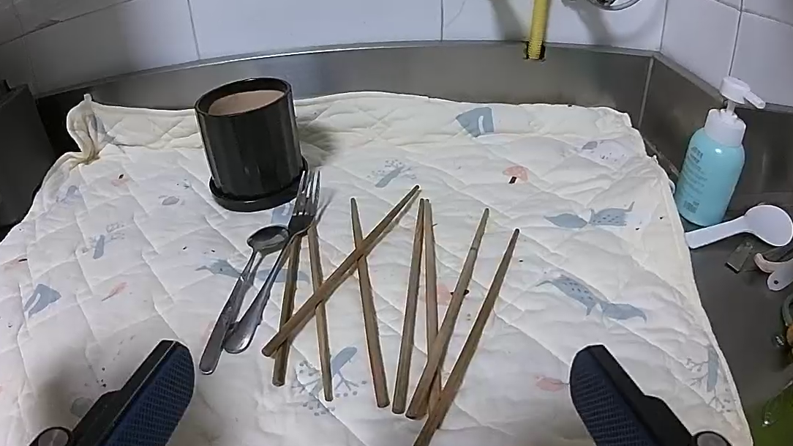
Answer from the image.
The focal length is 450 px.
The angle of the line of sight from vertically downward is 52°.
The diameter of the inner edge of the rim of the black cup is 9.9 centimetres.
